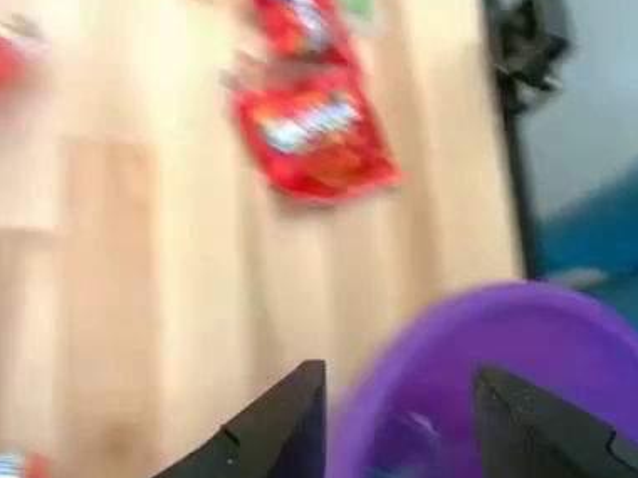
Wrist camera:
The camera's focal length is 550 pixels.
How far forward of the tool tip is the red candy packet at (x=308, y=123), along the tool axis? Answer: 225 mm
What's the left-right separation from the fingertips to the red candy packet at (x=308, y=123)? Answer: 36 mm left
